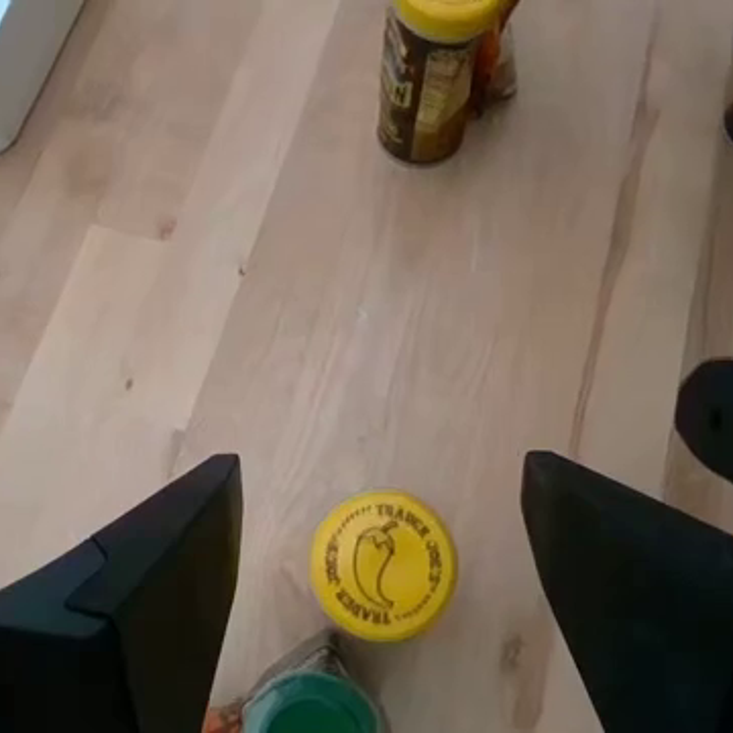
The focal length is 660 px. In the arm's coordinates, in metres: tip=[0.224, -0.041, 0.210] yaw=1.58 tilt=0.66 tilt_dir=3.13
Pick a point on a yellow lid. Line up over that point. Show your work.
Yellow lid: pixel (381, 546)
Spot straight below the gripper: (341, 536)
Error right in the picture ≈ 0.013 m
Error up in the picture ≈ -0.003 m
Picture right, in the arm's axes = (cos(yaw), sin(yaw)) = (cos(1.58), sin(1.58)) = (-0.009, 1.000)
Picture up, in the arm's axes = (-sin(yaw), cos(yaw)) = (-1.000, -0.009)
Move = error right × picture right + error up × picture up = 0.013 × (-0.009, 1.000) + (-0.003) × (-1.000, -0.009) = (0.003, 0.013) m
New position = tip + move = (0.224, -0.041) + (0.003, 0.013) = (0.227, -0.028) m
Distance to move = √(0.003² + 0.013²) = 0.013 m
Lined up already (within 0.02 m)? 0.013 < 0.02, so yes
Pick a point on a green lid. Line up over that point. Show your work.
Green lid: pixel (310, 703)
Spot straight below the gripper: (341, 536)
Error right in the picture ≈ -0.010 m
Error up in the picture ≈ -0.050 m
Picture right, in the arm's axes = (cos(yaw), sin(yaw)) = (cos(1.58), sin(1.58)) = (-0.009, 1.000)
Picture up, in the arm's axes = (-sin(yaw), cos(yaw)) = (-1.000, -0.009)
Move = error right × picture right + error up × picture up = -0.010 × (-0.009, 1.000) + (-0.050) × (-1.000, -0.009) = (0.050, -0.010) m
New position = tip + move = (0.224, -0.041) + (0.050, -0.010) = (0.274, -0.051) m
Distance to move = √(0.050² + (-0.010)²) = 0.051 m
Lined up already (within 0.02 m)? 0.051 ≥ 0.02, so no
